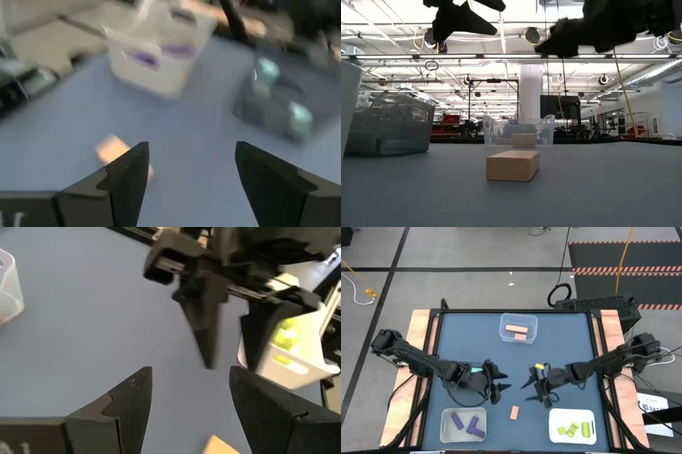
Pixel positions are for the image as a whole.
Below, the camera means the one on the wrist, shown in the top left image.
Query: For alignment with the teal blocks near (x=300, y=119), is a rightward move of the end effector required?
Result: Yes
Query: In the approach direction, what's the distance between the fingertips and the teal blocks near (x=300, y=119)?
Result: About 6.5 in
